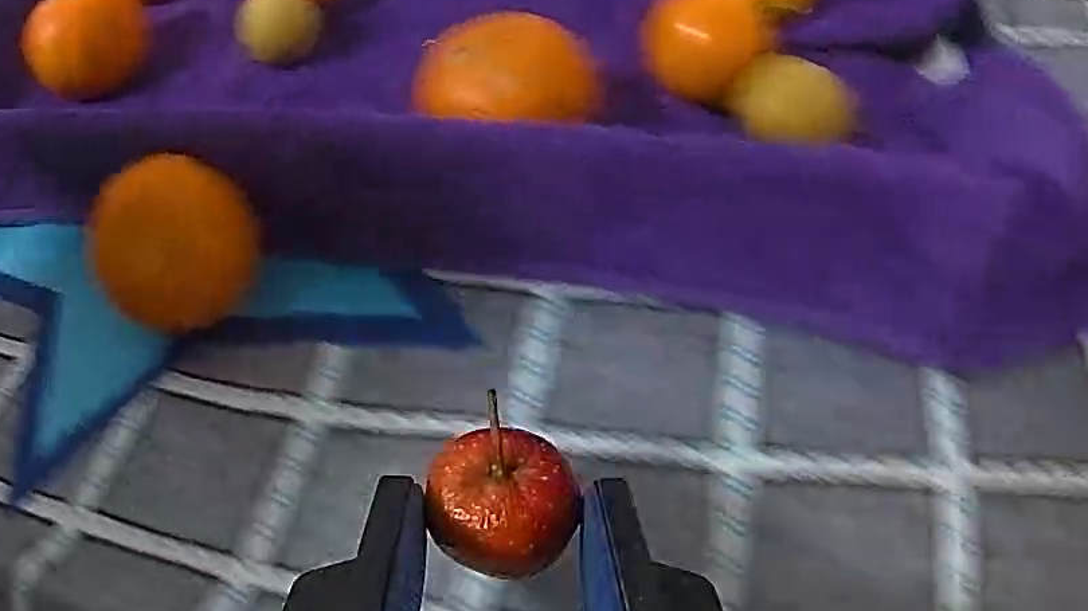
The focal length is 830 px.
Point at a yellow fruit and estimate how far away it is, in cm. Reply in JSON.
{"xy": [781, 96], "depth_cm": 17.6}
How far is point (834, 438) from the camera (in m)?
0.15
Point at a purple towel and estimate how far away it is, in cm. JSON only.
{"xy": [953, 235], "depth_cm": 14.2}
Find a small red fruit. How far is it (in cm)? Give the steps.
Location: (504, 502)
Endpoints: (442, 447), (561, 554)
Size in pixels = √((561 - 442)² + (554 - 447)²) = 160 px
Physical size ≈ 2.4 cm
Distance from the camera = focal length · physical size / size in pixels = 830 · 2.4 / 160 = 12.4 cm
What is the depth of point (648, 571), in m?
0.09
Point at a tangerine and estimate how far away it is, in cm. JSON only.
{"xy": [168, 235], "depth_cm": 16.8}
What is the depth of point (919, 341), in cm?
15.4
